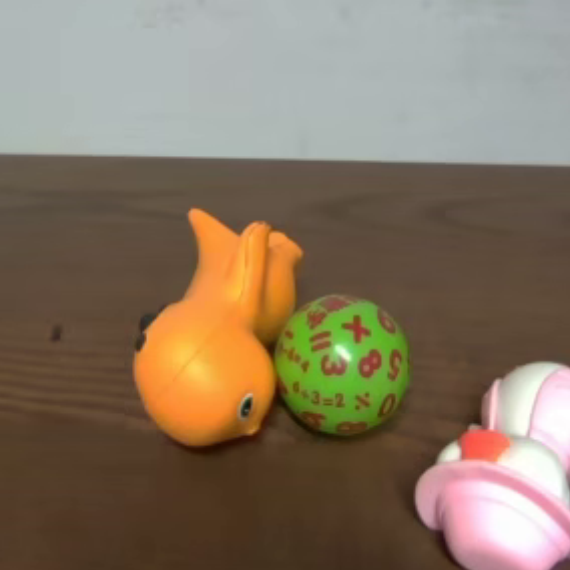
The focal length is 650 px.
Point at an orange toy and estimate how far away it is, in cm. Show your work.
Position in the image: (201, 364)
Edge pixels: (148, 316), (267, 343)
Apparent size = √((267 - 148)² + (343 - 316)²) = 122 px
True size ≈ 6.0 cm
Distance = focal length × true size / apparent size = 650 × 6.0 / 122 = 32.0 cm
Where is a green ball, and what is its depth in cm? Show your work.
Position in the image: (344, 344)
Edge pixels: (342, 296), (342, 434)
Apparent size = 434 - 296 = 138 px
True size ≈ 6.5 cm
Distance = focal length × true size / apparent size = 650 × 6.5 / 138 = 30.6 cm
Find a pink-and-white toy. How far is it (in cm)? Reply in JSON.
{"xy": [490, 494], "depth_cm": 24.4}
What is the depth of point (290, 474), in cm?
30.9
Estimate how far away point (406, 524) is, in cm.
28.3
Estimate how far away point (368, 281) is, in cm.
44.9
